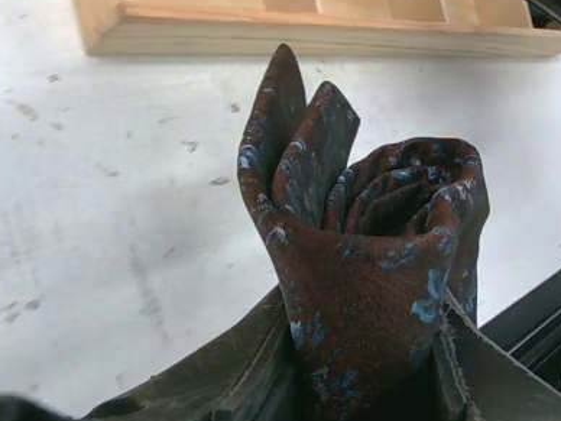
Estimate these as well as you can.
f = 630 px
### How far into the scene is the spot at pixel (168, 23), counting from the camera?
Approx. 296 mm

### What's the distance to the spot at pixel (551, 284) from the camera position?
Approx. 513 mm

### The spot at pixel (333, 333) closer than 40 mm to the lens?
No

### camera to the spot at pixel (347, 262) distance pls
Approx. 93 mm

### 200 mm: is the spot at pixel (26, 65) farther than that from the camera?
Yes

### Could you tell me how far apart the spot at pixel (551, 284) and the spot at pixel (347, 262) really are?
Approx. 480 mm

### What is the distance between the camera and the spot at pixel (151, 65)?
Approx. 338 mm

